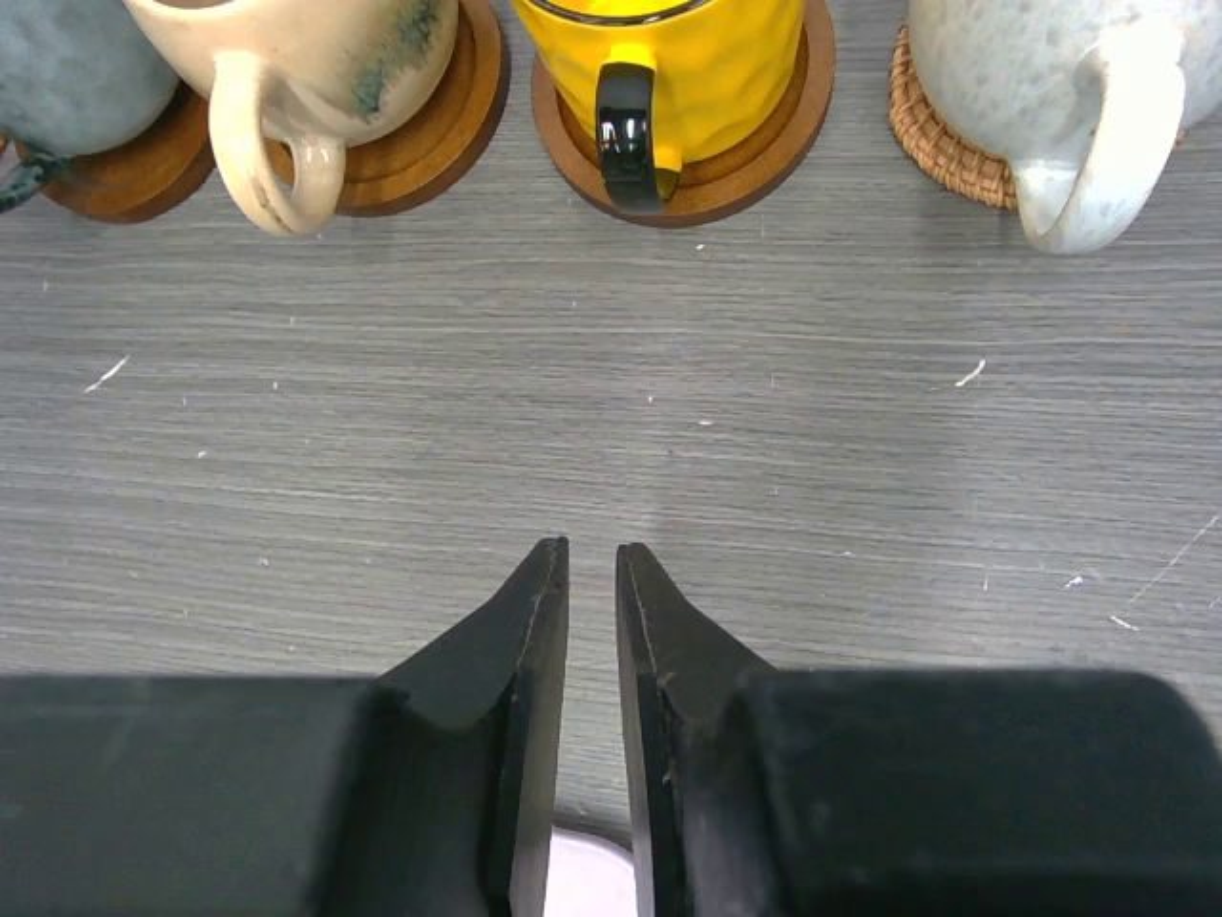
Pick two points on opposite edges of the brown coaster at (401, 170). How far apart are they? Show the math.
Physical size ≈ 8.6 cm
Edge pixels: (367, 214), (502, 36)
Size in pixels = sqrt((502 - 367)^2 + (214 - 36)^2) = 223 px
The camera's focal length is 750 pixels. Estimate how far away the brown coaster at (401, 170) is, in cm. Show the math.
Depth = focal length * physical size / size in pixels = 750 * 8.6 / 223 = 28.9 cm
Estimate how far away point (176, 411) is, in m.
0.31
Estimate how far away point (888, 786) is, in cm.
3.2
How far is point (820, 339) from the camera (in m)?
0.26
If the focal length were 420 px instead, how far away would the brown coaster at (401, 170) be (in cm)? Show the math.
Depth = focal length * physical size / size in pixels = 420 * 8.6 / 223 = 16.2 cm
